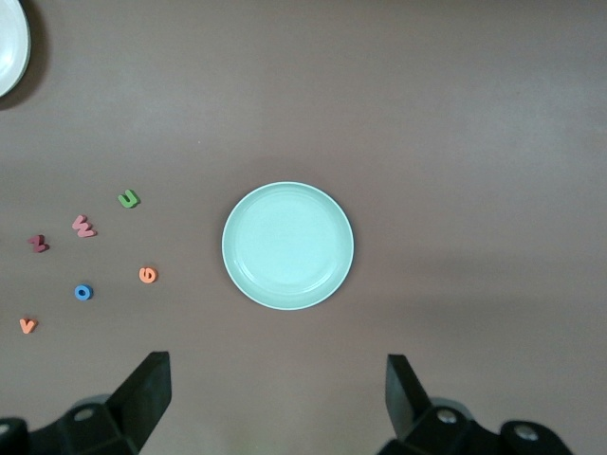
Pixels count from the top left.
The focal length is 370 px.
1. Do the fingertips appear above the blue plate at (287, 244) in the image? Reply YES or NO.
NO
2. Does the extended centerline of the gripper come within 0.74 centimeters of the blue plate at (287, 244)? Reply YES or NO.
NO
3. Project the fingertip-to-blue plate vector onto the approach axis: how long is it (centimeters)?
41.2
